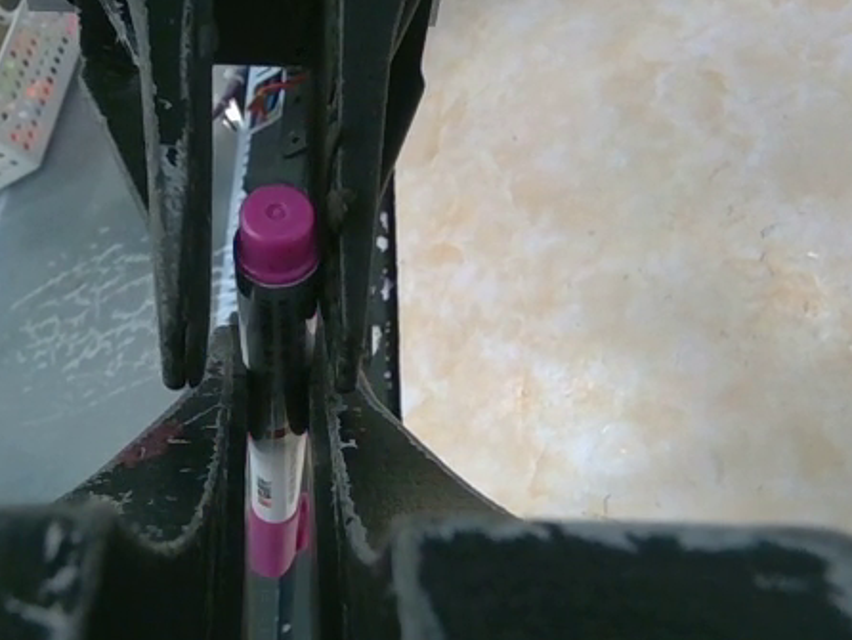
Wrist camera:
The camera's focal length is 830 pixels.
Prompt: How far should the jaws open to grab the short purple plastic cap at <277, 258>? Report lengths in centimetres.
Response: 1.0cm.

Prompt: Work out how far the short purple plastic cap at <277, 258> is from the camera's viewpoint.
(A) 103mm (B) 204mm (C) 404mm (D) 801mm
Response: A

